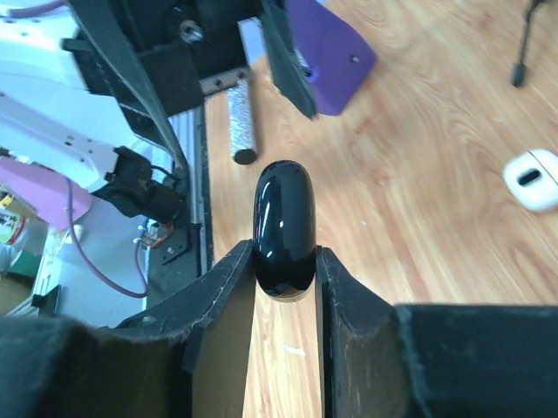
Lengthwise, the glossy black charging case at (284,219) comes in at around 51 mm.
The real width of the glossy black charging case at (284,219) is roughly 22 mm.
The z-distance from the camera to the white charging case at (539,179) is 312 mm.
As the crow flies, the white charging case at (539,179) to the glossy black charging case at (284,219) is 275 mm.
